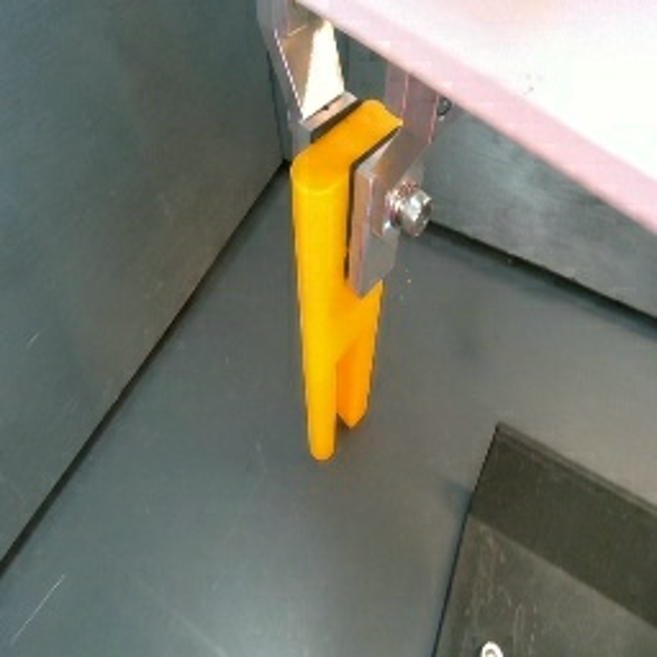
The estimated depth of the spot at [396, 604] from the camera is 201 mm.
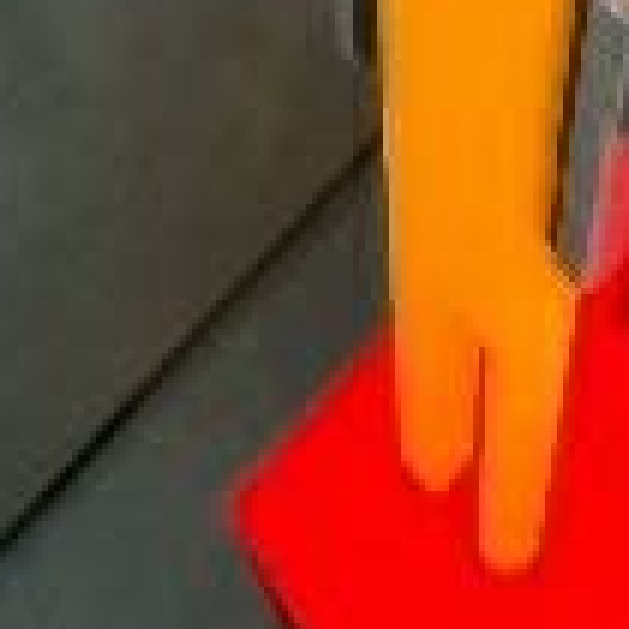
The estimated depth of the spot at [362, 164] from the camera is 353 mm.
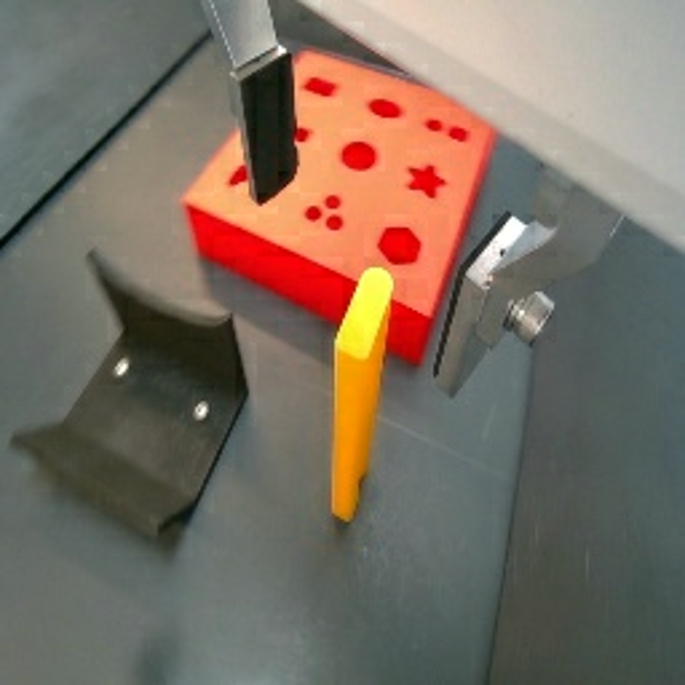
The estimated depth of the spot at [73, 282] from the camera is 389 mm.
